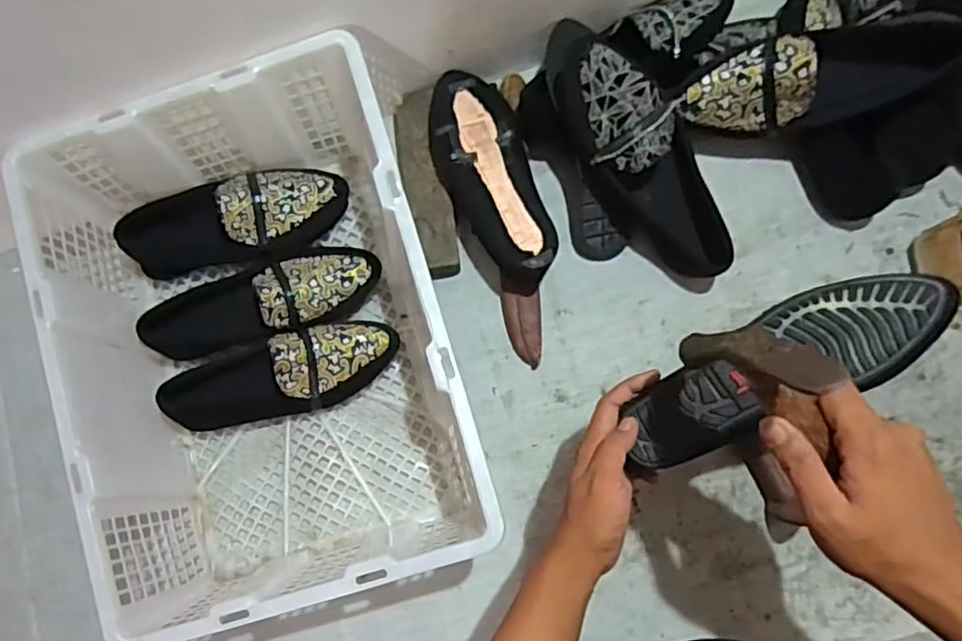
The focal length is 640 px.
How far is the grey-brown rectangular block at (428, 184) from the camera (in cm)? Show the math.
Endpoints: (408, 92), (441, 279)
Actual size ≈ 20.5 cm
Apparent size = √((441 - 408)² + (279 - 92)²) = 190 px
Depth = focal length × actual size / apparent size = 640 × 20.5 / 190 = 69.1 cm
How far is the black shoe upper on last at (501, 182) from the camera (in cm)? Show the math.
Endpoints: (450, 70), (529, 292)
Actual size ≈ 24.7 cm
Apparent size = √((529 - 450)² + (292 - 70)²) = 236 px
Depth = focal length × actual size / apparent size = 640 × 24.7 / 236 = 67.0 cm
